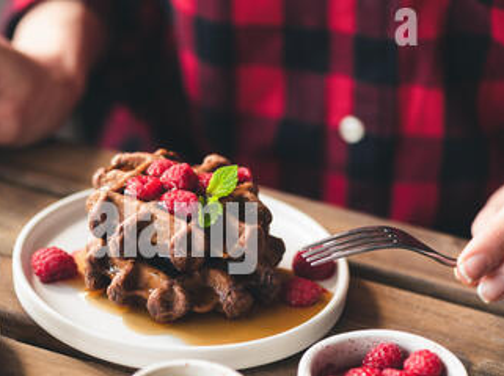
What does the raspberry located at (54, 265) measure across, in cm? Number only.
2.0
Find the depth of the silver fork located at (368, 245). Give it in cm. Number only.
73.3
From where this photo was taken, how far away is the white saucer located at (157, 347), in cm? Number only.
66.7
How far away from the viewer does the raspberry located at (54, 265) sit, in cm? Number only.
72.6
